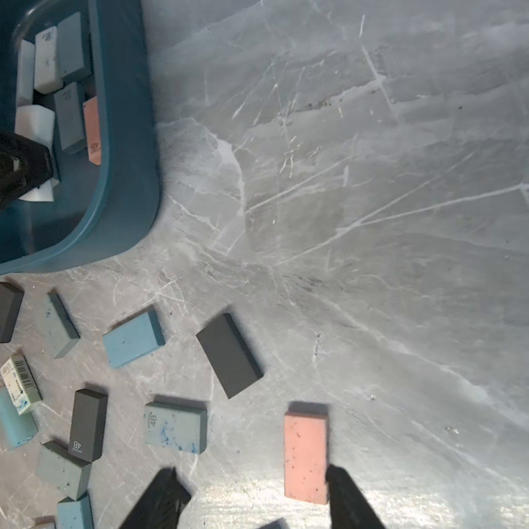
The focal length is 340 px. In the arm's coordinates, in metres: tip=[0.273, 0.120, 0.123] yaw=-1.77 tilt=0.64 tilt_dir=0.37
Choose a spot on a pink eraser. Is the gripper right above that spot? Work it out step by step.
Pink eraser: pixel (306, 454)
Spot straight below the gripper: (325, 398)
Offset right in the picture ~ -0.009 m
Offset up in the picture ~ -0.027 m
Picture right, in the arm's axes = (cos(yaw), sin(yaw)) = (cos(-1.77), sin(-1.77)) = (-0.198, -0.980)
Picture up, in the arm's axes = (-sin(yaw), cos(yaw)) = (0.980, -0.198)
Move = offset right * picture right + offset up * picture up = -0.009 * (-0.198, -0.980) + (-0.027) * (0.980, -0.198) = (-0.025, 0.014) m
Target = tip + move = (0.273, 0.120) + (-0.025, 0.014) = (0.248, 0.134) m
Distance to move = sqrt((-0.025)**2 + 0.014**2) = 0.029 m
Lined up (within 0.02 m)? 0.029 >= 0.02, so no
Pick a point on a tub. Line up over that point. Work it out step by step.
Tub: pixel (125, 158)
Spot straight below the gripper: (325, 398)
Offset right in the picture ~ -0.105 m
Offset up in the picture ~ 0.131 m
Picture right, in the arm's axes = (cos(yaw), sin(yaw)) = (cos(-1.77), sin(-1.77)) = (-0.198, -0.980)
Picture up, in the arm's axes = (-sin(yaw), cos(yaw)) = (0.980, -0.198)
Move = offset right * picture right + offset up * picture up = -0.105 * (-0.198, -0.980) + 0.131 * (0.980, -0.198) = (0.149, 0.077) m
Target = tip + move = (0.273, 0.120) + (0.149, 0.077) = (0.422, 0.197) m
Distance to move = sqrt(0.149**2 + 0.077**2) = 0.168 m
Lined up before the move (within 0.02 m)? 0.168 >= 0.02, so no
